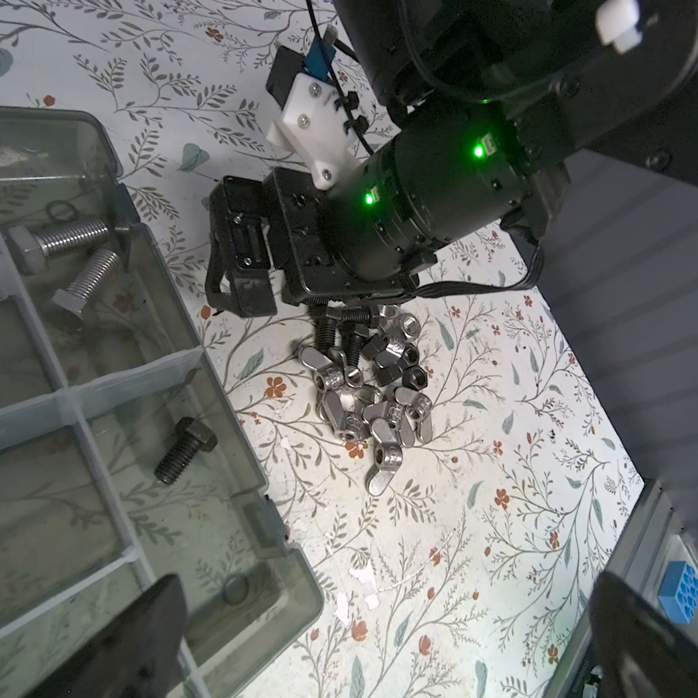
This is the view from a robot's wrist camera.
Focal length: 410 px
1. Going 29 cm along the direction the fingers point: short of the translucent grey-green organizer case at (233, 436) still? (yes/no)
No.
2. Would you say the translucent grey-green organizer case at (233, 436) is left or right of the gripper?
Left for the translucent grey-green organizer case at (233, 436).
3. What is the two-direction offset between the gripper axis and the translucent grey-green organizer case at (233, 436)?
The gripper should go 8.4 cm to the left and 5.0 cm down.
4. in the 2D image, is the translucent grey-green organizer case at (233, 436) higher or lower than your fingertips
The translucent grey-green organizer case at (233, 436) is higher in the 2D image.
